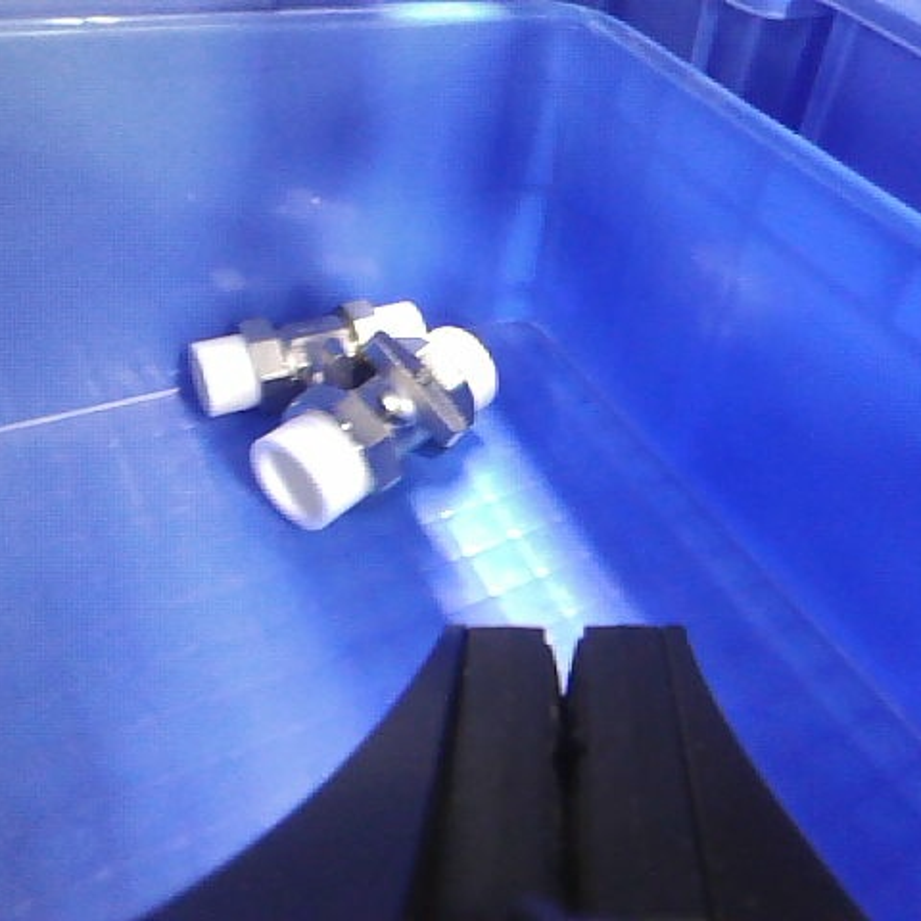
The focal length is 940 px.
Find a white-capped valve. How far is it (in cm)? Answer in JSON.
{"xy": [340, 446], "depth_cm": 32.7}
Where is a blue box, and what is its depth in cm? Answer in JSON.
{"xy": [791, 430], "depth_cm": 34.4}
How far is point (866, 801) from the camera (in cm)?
30.6
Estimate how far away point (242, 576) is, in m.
0.328
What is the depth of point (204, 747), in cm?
28.3
